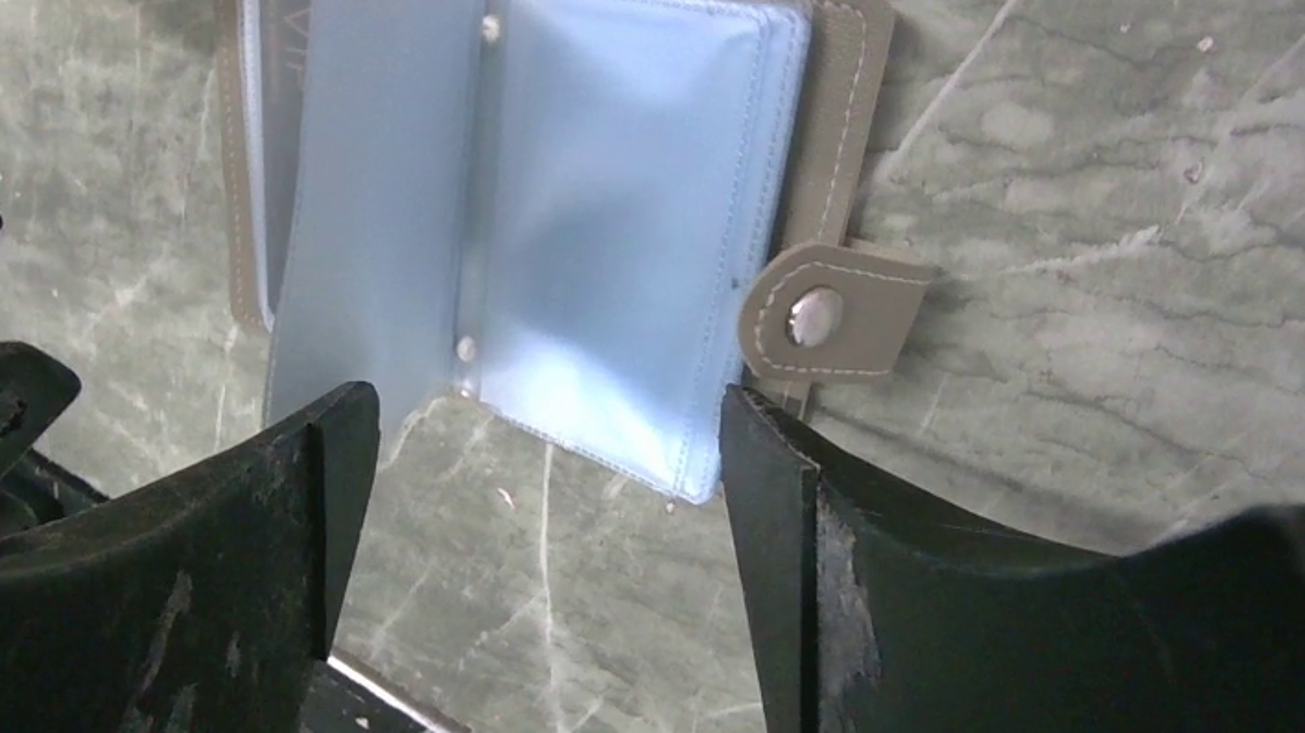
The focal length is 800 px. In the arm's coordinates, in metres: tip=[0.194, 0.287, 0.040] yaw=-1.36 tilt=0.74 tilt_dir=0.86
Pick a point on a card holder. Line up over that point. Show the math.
Card holder: pixel (612, 183)
Where the gripper would land: (610, 364)
Error right in the image ≈ 0.001 m
Error up in the image ≈ 0.038 m
Image right, in the arm's axes = (cos(yaw), sin(yaw)) = (cos(-1.36), sin(-1.36)) = (0.209, -0.978)
Image up, in the arm's axes = (-sin(yaw), cos(yaw)) = (0.978, 0.209)
Move = error right × image right + error up × image up = 0.001 × (0.209, -0.978) + 0.038 × (0.978, 0.209) = (0.037, 0.007) m
New position = tip + move = (0.194, 0.287) + (0.037, 0.007) = (0.231, 0.294) m
Length of the move = √(0.037² + 0.007²) = 0.038 m
Already lined up (within 0.02 m)? 0.038 ≥ 0.02, so no
